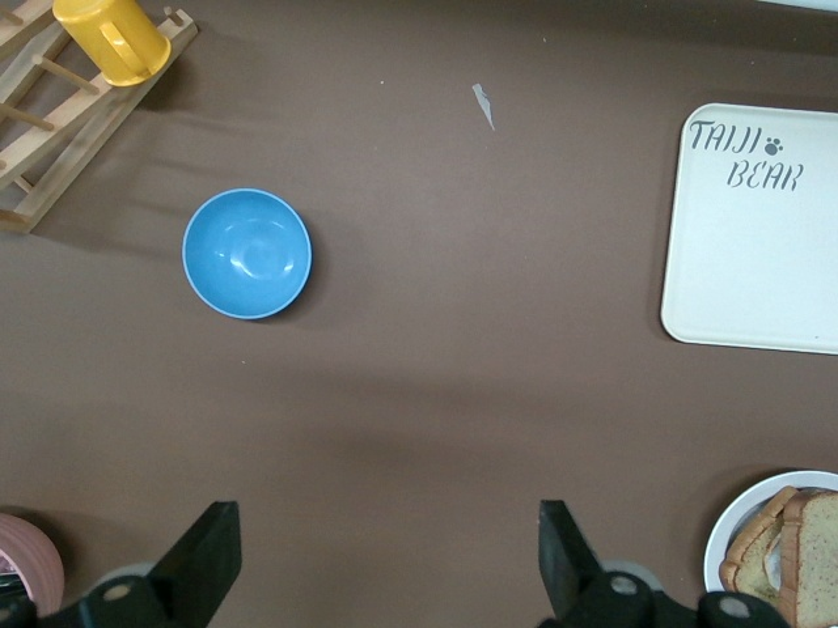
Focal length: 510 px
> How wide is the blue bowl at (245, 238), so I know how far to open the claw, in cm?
13.3 centimeters
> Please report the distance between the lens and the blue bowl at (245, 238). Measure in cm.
55.3 centimeters
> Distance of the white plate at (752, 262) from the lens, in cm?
56.9 centimeters
